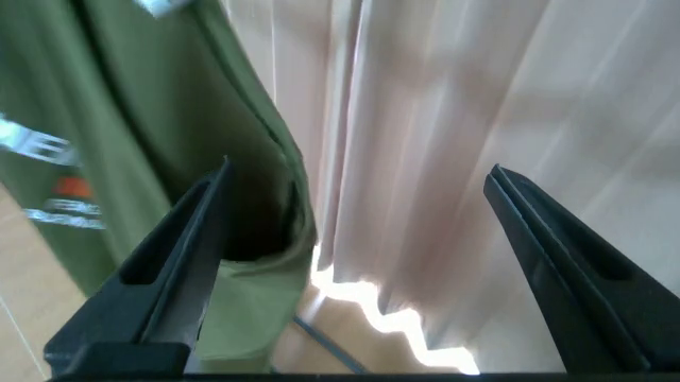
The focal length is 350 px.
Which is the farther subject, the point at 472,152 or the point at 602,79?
the point at 472,152

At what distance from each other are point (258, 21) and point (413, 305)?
85.6 cm

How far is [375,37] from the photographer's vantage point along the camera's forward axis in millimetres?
562

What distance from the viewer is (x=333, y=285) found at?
118.5 cm

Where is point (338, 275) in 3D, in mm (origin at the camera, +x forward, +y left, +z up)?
(1177, 6, -282)

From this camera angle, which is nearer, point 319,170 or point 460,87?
point 460,87

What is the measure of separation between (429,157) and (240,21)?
481 millimetres

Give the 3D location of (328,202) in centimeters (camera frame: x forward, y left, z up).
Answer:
(94.0, 3.1, -2.6)

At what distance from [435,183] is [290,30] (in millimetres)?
403

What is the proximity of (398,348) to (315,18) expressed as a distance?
3.051 feet

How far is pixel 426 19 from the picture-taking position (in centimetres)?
49.9

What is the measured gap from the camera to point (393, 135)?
666 mm

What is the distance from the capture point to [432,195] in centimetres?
70.7

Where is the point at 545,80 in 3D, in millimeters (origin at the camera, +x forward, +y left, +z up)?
(460, -276, 152)

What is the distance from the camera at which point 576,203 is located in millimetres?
536

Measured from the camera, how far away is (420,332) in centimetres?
107.4

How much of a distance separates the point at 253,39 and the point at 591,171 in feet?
2.161

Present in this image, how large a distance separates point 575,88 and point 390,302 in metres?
0.819

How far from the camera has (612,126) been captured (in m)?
0.445

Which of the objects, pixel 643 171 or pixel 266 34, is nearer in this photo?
pixel 643 171

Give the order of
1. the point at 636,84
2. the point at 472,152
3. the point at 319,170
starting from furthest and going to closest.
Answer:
the point at 319,170, the point at 472,152, the point at 636,84

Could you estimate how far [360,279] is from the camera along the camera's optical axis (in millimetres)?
1125

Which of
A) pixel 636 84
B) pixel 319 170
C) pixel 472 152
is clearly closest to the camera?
pixel 636 84
